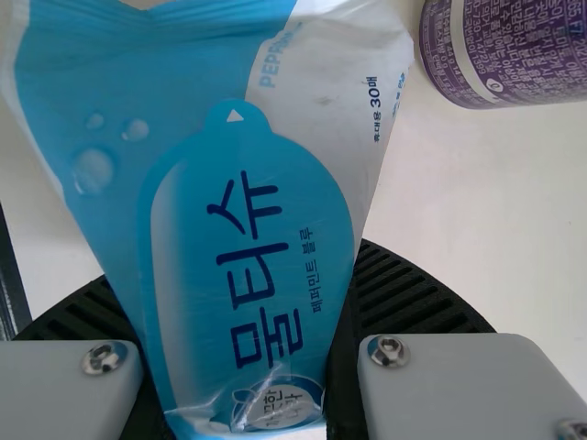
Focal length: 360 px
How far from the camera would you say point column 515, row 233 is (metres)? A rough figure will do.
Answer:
0.17 metres
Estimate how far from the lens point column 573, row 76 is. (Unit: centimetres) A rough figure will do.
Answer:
9 centimetres
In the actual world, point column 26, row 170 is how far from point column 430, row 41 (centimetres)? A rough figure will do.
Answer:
15 centimetres
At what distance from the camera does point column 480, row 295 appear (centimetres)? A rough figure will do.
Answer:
18 centimetres
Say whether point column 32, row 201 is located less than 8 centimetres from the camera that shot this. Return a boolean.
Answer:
false
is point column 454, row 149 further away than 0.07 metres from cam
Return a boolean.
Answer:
true
